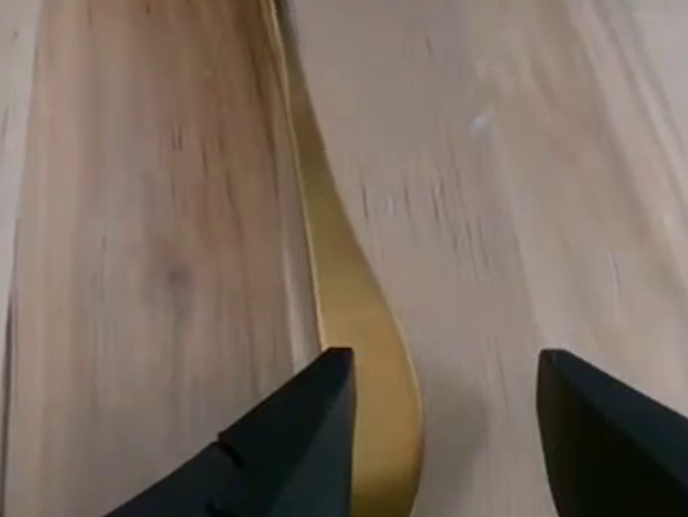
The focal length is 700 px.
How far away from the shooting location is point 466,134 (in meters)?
0.13

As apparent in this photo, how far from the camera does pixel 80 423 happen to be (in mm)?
97

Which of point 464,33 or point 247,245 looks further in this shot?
point 464,33

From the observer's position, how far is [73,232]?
10.8 cm

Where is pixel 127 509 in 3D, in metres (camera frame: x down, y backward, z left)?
(0.022, -0.062, 0.019)

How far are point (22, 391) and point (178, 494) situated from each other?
0.04 meters

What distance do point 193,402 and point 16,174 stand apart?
0.152 ft

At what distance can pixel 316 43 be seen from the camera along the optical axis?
0.14 metres

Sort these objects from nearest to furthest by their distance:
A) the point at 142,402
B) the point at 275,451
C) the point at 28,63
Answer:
the point at 275,451 < the point at 142,402 < the point at 28,63

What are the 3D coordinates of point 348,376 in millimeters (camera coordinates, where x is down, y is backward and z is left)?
(16, -95, -1)

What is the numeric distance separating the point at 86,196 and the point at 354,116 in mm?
49

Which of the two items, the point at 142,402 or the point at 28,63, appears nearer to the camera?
the point at 142,402

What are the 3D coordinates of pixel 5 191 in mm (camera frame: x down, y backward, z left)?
(-10, -110, 52)

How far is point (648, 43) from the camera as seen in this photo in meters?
0.15

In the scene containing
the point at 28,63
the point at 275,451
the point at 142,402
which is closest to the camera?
the point at 275,451

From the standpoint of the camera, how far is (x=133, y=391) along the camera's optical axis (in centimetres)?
10.0

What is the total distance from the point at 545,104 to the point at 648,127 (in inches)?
0.87

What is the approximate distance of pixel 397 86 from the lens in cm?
13.3

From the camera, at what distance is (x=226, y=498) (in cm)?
6.3

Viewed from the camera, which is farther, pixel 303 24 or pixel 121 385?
pixel 303 24

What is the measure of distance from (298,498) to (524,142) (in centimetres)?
8.8

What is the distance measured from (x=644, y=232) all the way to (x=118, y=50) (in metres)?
0.10

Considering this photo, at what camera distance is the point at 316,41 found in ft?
0.45
